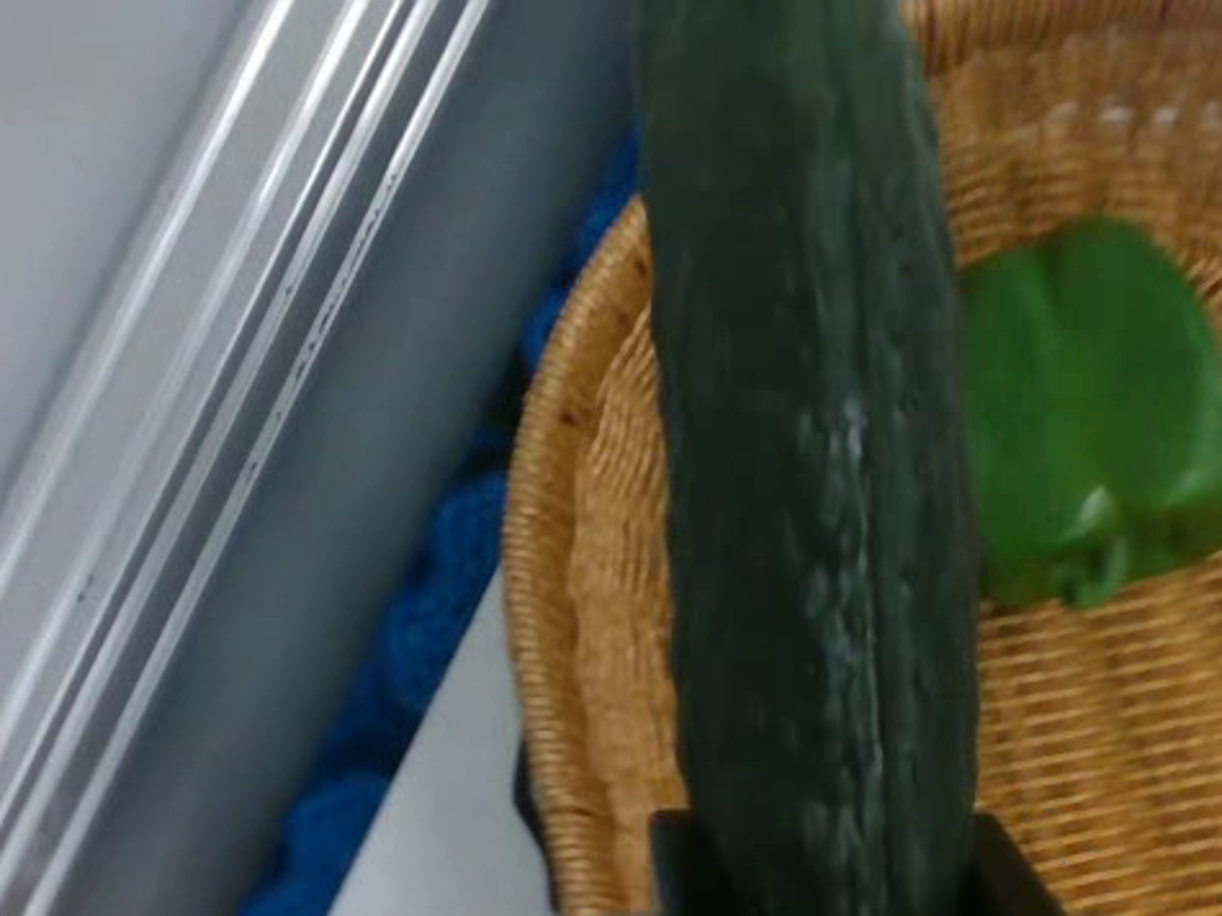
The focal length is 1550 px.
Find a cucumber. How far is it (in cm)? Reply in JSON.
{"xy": [821, 541], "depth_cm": 14.4}
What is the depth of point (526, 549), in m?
0.417
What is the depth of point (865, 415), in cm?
14.4
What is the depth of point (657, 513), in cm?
42.4
